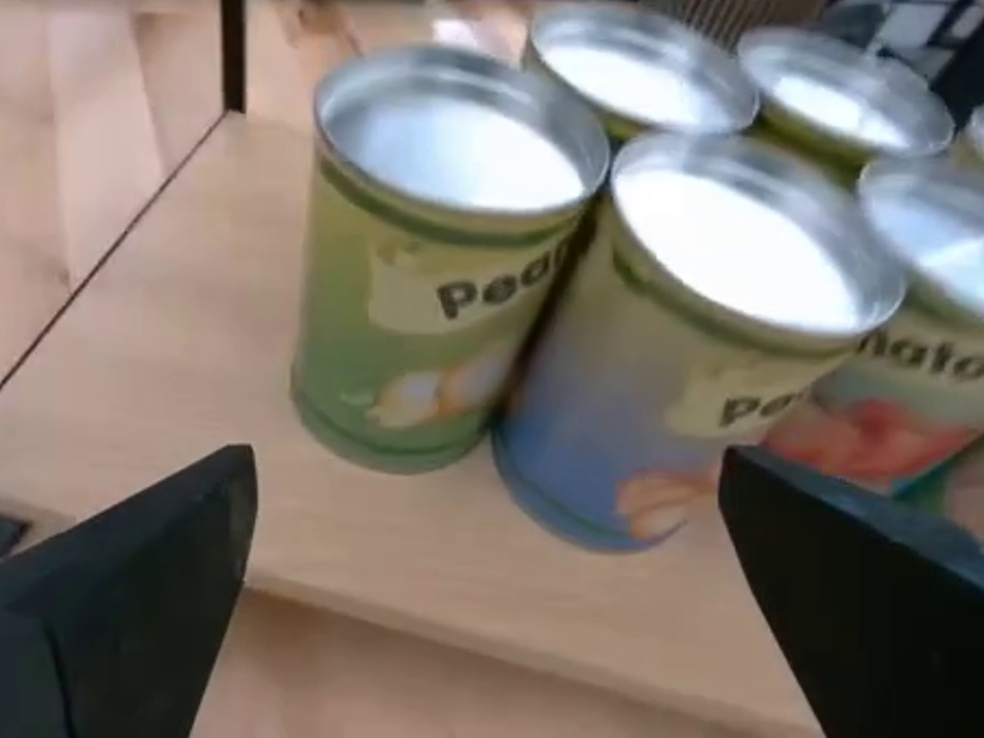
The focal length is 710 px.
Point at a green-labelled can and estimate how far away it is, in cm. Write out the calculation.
Location: (854, 112)
Edge pixels: (739, 52), (929, 154)
Apparent size = √((929 − 739)² + (154 − 52)²) = 216 px
True size ≈ 6.4 cm
Distance from the camera = focal length × true size ÷ apparent size = 710 × 6.4 ÷ 216 = 21.0 cm
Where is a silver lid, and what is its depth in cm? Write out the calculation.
Location: (465, 134)
Edge pixels: (314, 97), (608, 162)
Apparent size = √((608 − 314)² + (162 − 97)²) = 301 px
True size ≈ 6.7 cm
Distance from the camera = focal length × true size ÷ apparent size = 710 × 6.7 ÷ 301 = 15.8 cm
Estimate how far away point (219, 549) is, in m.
0.089
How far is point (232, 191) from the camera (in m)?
0.280
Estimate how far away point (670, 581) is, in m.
0.208
